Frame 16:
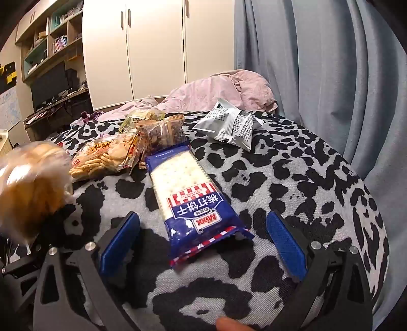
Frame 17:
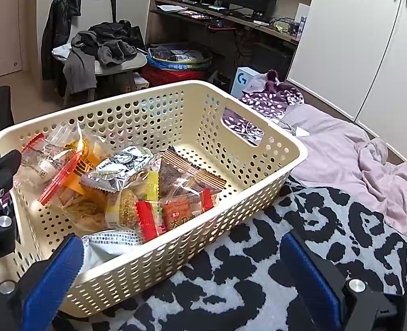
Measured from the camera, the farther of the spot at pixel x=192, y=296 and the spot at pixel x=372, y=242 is the spot at pixel x=372, y=242.
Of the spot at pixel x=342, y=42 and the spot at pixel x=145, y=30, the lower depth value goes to the spot at pixel x=342, y=42.
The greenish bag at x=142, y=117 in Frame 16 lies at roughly 20.9 centimeters from the camera.
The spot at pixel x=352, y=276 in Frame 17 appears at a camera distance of 19.7 centimeters.
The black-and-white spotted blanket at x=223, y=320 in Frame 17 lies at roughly 15.0 centimeters from the camera.
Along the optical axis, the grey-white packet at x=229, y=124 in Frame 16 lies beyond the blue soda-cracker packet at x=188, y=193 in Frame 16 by 8.1 centimeters.
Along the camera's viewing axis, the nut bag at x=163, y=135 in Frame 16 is 17.0 centimeters out.
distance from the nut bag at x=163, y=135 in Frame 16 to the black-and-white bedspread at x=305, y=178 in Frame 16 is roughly 16.9 centimeters
